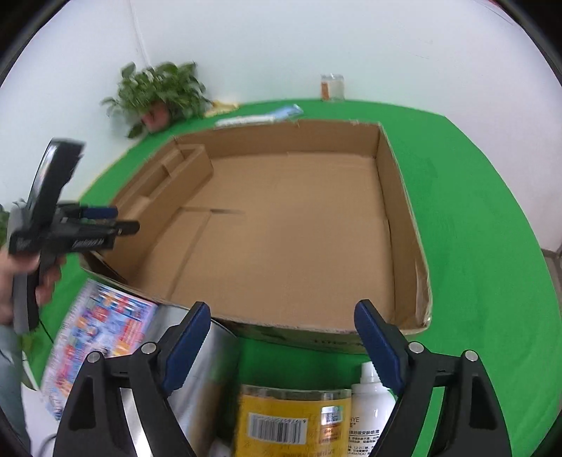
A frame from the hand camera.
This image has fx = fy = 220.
I'd like to know the distance between the colourful book located at (x=102, y=334) and the spot located at (x=158, y=95). A rough figure will do. Reply in plain English.
Best guess: 89cm.
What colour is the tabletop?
Green
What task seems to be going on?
Packing items into a box
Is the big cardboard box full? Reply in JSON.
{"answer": false}
Let me know the depth of the spot located at (x=158, y=95). A rough figure will do. Reply in plain English.
63cm from the camera.
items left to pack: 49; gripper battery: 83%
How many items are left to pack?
49 items
